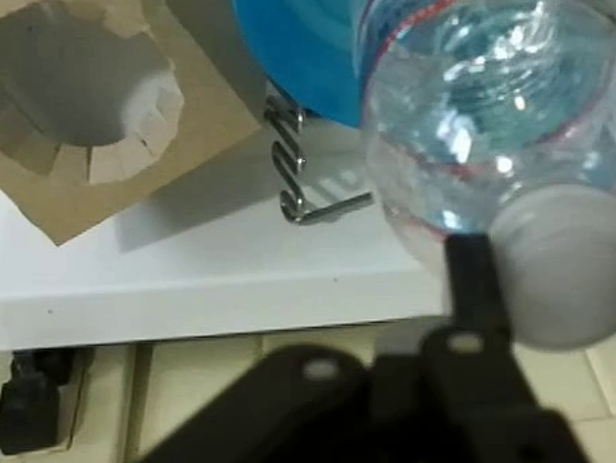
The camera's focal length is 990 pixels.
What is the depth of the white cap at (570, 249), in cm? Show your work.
True span ≈ 2.6 cm
Edge pixels: (556, 186), (592, 344)
Span in pixels = √((592 - 556)² + (344 - 186)²) = 162 px
Depth = focal length × true span / span in pixels = 990 × 2.6 / 162 = 15.9 cm
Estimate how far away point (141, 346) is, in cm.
52.1
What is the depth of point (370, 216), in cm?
49.3
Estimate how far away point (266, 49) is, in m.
0.329
